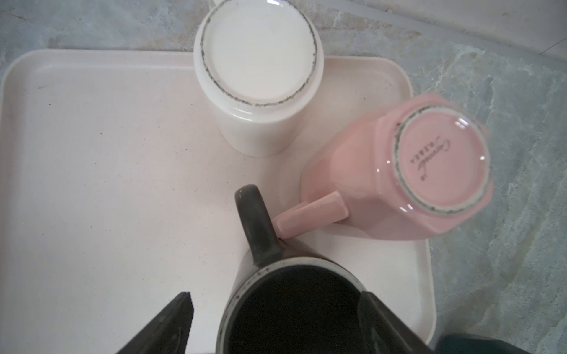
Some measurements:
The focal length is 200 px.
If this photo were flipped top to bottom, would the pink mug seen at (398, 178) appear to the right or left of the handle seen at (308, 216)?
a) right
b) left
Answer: a
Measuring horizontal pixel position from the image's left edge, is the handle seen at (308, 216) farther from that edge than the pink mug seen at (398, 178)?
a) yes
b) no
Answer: b
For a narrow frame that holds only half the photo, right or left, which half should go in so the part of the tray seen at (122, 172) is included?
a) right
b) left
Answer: b
